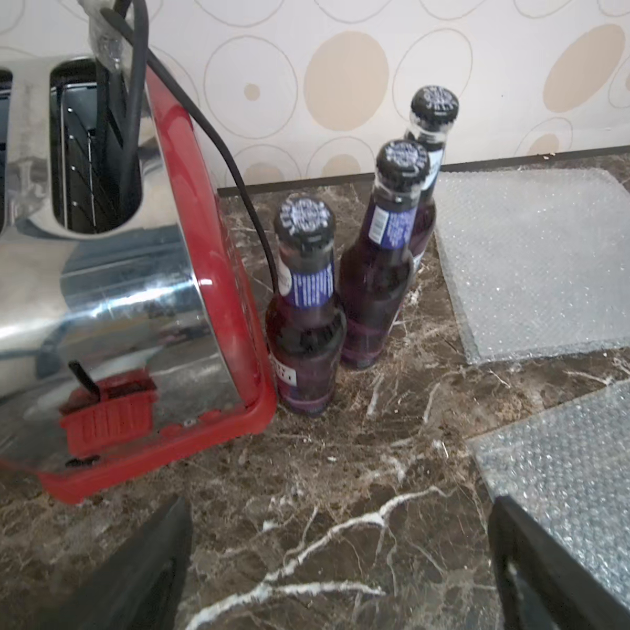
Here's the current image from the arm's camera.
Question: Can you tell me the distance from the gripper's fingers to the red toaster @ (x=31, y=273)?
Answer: 6.5 inches

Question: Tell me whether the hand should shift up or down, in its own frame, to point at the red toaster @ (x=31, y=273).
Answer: up

